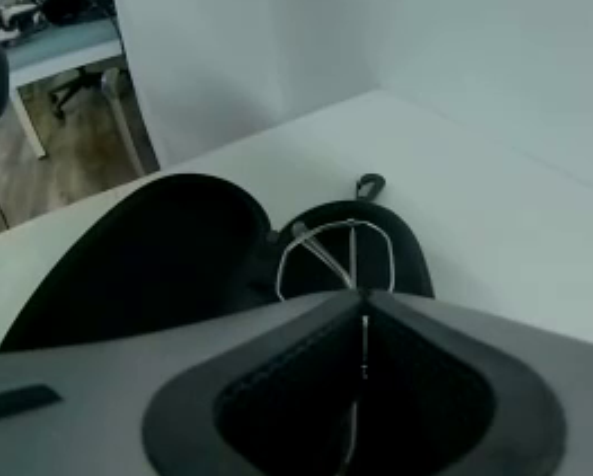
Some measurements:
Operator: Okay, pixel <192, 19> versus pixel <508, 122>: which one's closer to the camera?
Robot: pixel <508, 122>
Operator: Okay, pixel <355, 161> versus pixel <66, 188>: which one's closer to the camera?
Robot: pixel <355, 161>
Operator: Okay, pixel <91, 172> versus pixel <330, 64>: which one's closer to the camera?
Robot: pixel <330, 64>
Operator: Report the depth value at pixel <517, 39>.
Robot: ~17.3 cm
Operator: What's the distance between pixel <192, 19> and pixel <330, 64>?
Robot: ~20.0 cm
